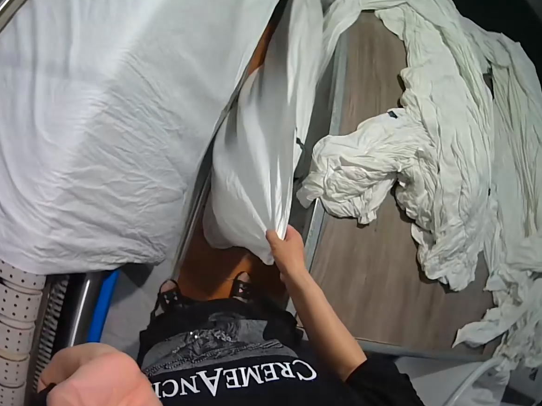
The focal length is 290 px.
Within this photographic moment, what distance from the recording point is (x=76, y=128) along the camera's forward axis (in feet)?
1.271

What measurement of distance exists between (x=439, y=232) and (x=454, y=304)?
0.379 meters

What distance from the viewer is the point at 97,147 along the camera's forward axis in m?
0.439

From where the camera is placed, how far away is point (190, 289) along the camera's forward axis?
1.266 meters

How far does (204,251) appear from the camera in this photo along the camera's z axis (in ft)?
4.408

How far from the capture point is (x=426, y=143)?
91.9 centimetres

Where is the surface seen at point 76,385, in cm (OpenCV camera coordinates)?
(-11.2, 11.2, 11.8)

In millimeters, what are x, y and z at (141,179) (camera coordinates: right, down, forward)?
(-298, -58, 620)

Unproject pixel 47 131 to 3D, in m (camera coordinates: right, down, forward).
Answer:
(-0.361, -0.129, 0.359)

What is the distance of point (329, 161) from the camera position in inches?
36.46

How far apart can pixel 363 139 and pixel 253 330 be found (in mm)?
761

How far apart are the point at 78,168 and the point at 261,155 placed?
0.546 metres

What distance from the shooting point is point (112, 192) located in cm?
51.2

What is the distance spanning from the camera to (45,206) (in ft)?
1.138

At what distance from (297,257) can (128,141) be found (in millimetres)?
412

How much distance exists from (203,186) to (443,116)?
1.139 meters

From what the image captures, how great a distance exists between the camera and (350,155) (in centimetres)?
90.5
